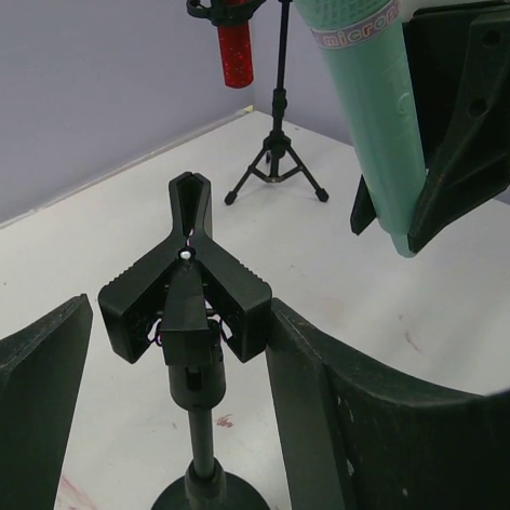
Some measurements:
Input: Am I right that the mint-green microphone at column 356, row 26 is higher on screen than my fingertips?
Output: yes
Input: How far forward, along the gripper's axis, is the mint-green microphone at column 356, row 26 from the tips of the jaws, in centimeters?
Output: 10.1
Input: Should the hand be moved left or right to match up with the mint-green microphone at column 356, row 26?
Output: right
